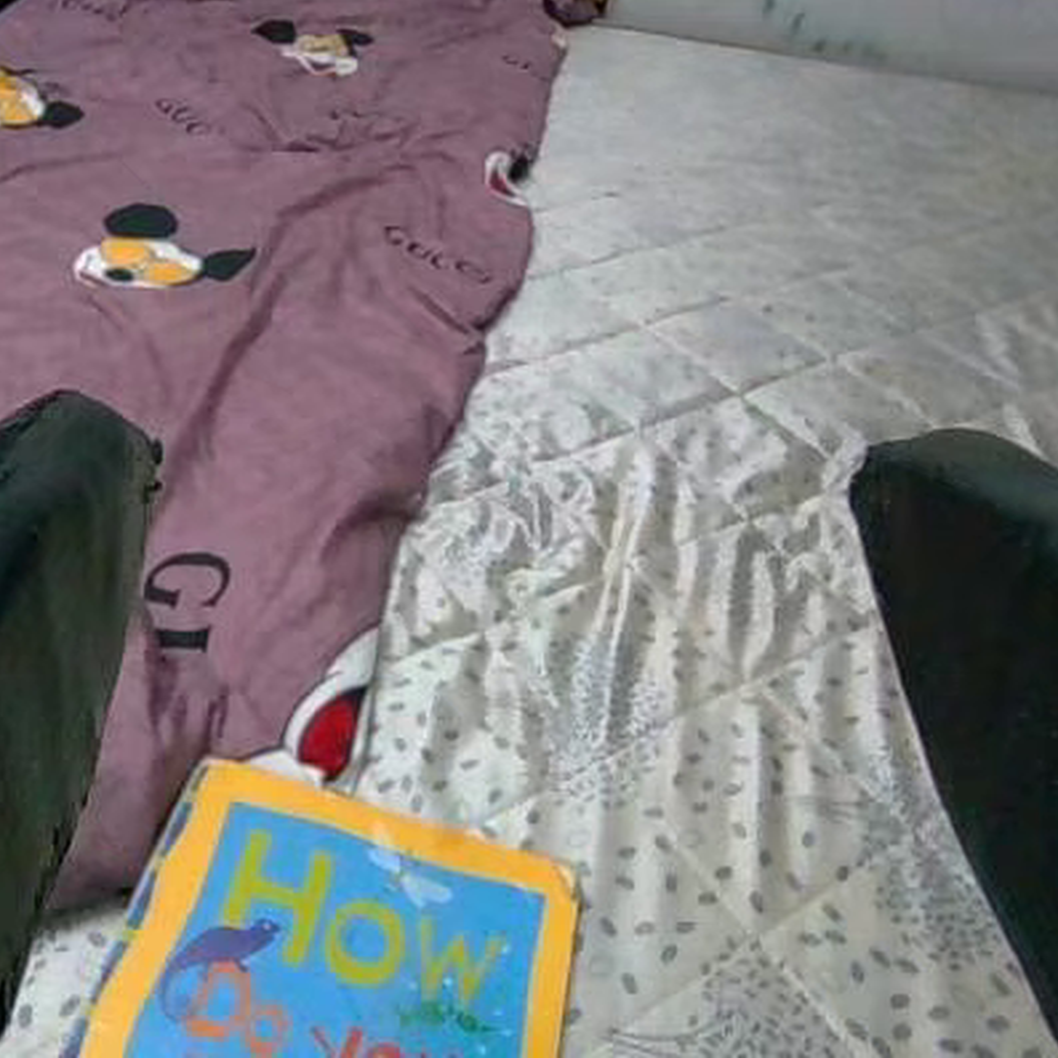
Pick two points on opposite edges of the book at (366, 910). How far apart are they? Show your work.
Physical span: about 17.1 cm
Endpoints: (131, 910), (576, 910)
Span in pixels = 576 - 131 = 445 px
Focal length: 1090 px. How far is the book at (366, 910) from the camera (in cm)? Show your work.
Depth = focal length * physical span / span in pixels = 1090 * 17.1 / 445 = 41.9 cm
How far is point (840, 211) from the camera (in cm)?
98.0
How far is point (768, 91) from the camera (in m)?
1.22
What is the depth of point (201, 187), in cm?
88.0
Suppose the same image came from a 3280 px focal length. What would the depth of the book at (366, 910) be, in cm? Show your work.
Depth = focal length * physical span / span in pixels = 3280 * 17.1 / 445 = 126.0 cm
